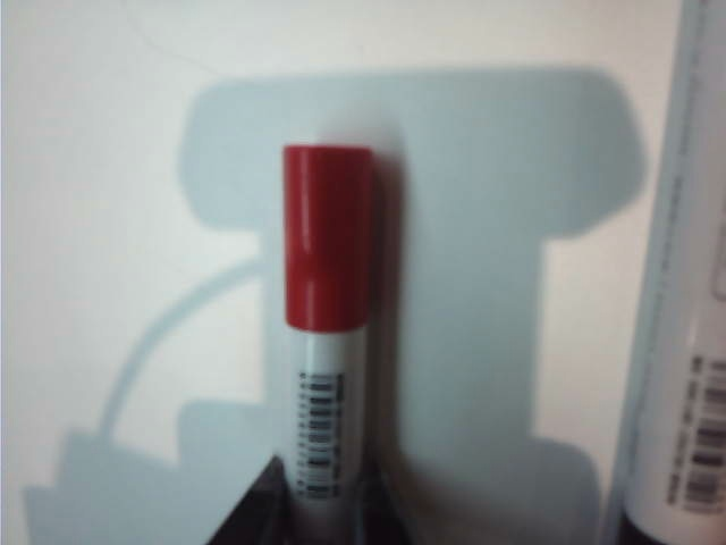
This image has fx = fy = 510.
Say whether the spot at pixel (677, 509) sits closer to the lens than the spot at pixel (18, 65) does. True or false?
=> true
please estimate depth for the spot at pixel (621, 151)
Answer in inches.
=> approx. 3.1 inches
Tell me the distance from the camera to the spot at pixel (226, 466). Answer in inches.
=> approx. 4.4 inches
